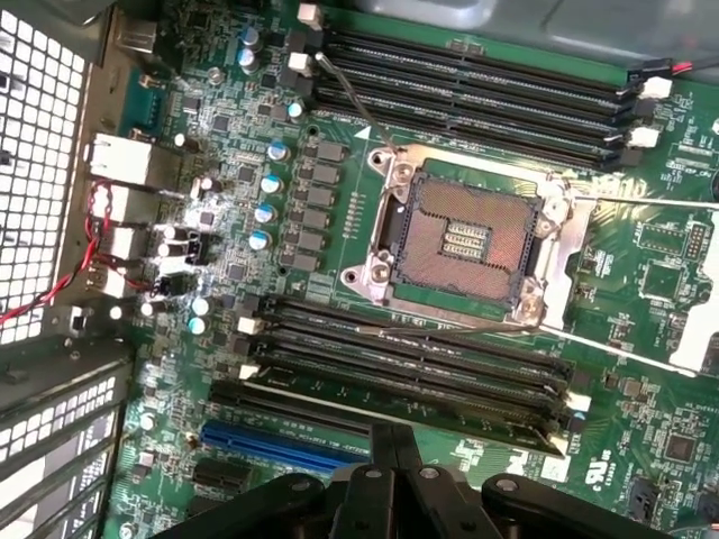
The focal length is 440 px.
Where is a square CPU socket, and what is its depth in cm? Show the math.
Location: (467, 236)
Edges: (405, 227), (529, 253)
Span in pixels = √((529 − 405)² + (253 − 227)²) = 127 px
Physical span ≈ 5.8 cm
Depth = focal length × physical span ÷ span in pixels = 440 × 5.8 ÷ 127 = 20.1 cm
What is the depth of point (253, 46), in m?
0.198
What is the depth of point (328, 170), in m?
0.199
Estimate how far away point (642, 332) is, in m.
0.202
